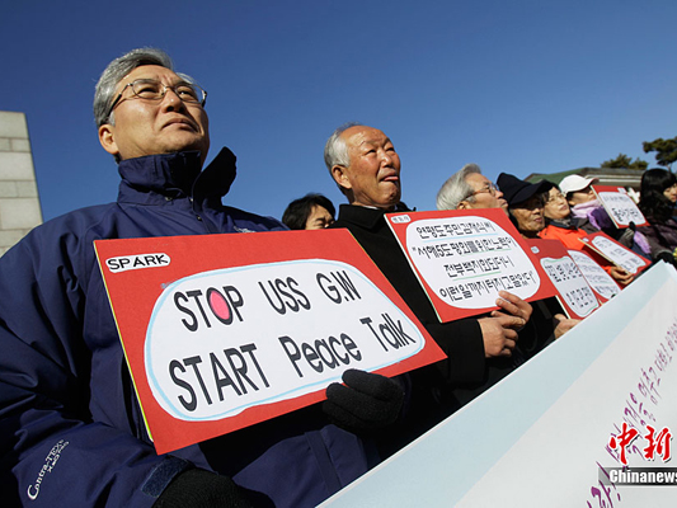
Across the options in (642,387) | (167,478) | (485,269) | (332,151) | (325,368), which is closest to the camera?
(167,478)

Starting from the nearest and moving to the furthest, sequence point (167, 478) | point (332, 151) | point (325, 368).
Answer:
point (167, 478), point (325, 368), point (332, 151)

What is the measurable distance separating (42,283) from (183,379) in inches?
21.4

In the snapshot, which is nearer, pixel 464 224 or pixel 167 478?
pixel 167 478

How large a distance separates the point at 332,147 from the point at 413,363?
1.88 metres

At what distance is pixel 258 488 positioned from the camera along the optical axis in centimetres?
98

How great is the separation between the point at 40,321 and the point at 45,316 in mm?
34

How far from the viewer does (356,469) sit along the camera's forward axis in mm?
1125

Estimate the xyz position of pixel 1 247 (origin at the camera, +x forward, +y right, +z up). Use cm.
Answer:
(454, -382, 8)

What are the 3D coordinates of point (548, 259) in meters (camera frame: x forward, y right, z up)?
(2.68, 1.44, -0.04)

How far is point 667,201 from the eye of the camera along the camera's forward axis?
16.5 feet

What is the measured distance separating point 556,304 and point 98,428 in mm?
2951

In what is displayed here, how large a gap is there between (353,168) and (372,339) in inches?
64.3

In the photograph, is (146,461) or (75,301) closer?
(146,461)

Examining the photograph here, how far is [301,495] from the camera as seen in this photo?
1003 mm

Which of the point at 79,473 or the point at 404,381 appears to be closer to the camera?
the point at 79,473

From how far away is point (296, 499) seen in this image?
992 mm

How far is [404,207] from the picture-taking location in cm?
277

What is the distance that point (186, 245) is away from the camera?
107cm

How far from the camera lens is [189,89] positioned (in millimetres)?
1759

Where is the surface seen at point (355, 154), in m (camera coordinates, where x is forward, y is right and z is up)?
(2.59, 0.11, 0.65)

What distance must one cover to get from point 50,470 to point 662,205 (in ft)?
21.3

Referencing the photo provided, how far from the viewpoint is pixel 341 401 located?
986mm
